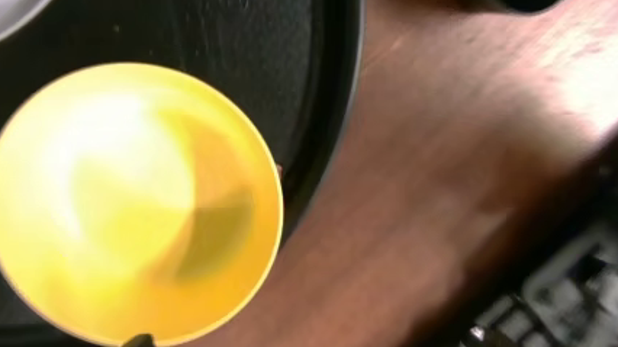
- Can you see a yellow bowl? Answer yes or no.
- yes
